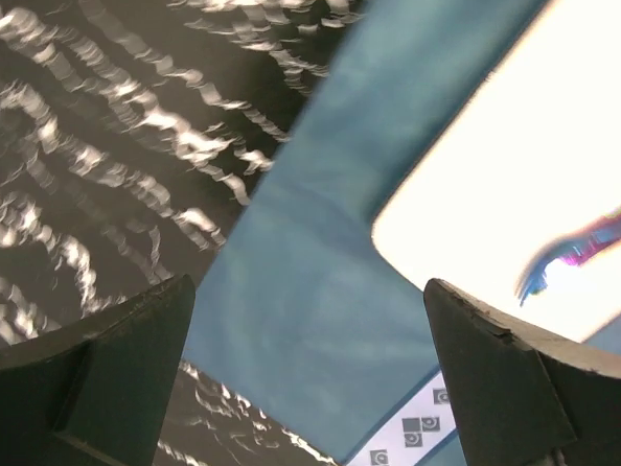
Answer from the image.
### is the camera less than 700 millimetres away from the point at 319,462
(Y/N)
Y

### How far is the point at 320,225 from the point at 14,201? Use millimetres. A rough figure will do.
Best guess: 271 millimetres.

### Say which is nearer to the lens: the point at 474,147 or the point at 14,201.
That would be the point at 474,147.

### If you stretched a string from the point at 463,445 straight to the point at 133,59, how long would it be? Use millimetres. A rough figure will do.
It comes to 311 millimetres.

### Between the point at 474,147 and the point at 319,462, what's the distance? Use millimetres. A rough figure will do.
They're about 308 millimetres apart.

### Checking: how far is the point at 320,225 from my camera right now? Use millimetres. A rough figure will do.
It's 302 millimetres away.

